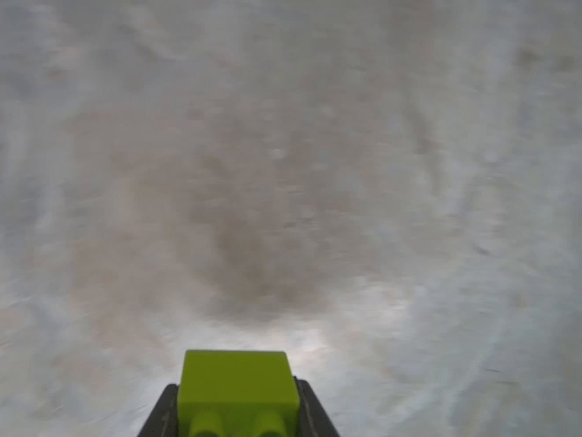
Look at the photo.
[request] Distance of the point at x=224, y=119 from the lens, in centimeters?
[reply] 11.4 cm
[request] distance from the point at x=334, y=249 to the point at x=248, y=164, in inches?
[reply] 1.9 in
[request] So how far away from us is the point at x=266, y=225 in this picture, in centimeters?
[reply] 12.2 cm
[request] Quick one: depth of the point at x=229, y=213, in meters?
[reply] 0.120 m
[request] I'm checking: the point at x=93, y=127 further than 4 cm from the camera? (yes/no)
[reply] yes
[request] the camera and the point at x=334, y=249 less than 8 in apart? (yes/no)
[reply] yes
